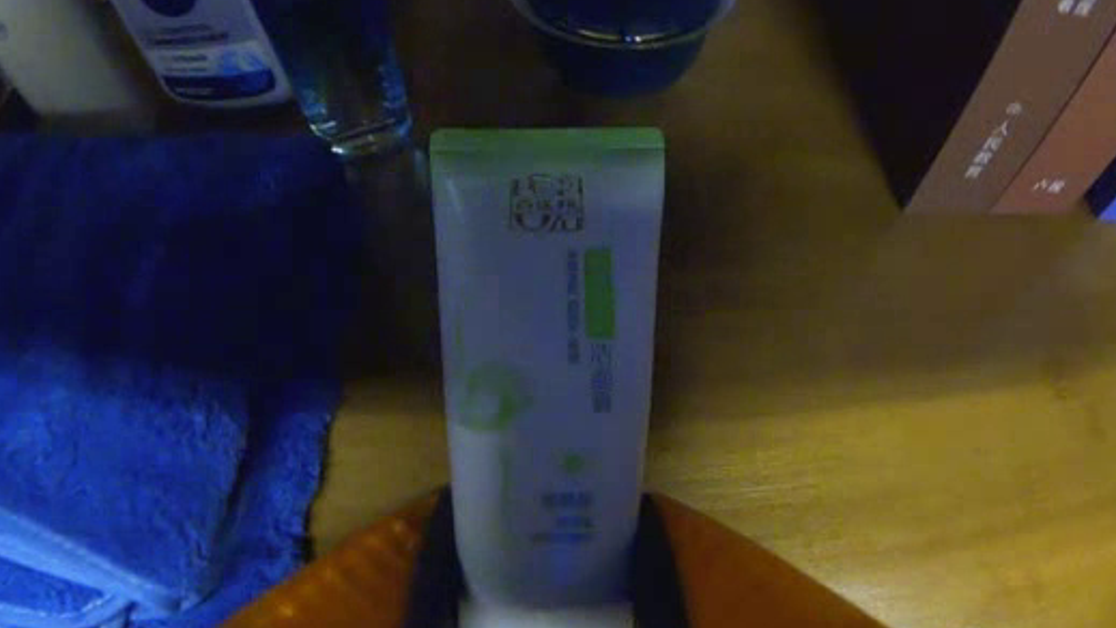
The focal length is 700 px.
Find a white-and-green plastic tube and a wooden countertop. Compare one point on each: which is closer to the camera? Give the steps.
White-and-green plastic tube: pixel (545, 386), depth ≈ 10.7 cm
Wooden countertop: pixel (945, 386), depth ≈ 17.7 cm
Compare the depths: 10.7 < 17.7
Closer to the camera: white-and-green plastic tube
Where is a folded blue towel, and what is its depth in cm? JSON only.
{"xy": [59, 360], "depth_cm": 12.8}
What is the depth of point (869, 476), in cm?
16.4
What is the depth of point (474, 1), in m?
0.291
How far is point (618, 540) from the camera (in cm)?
11.3
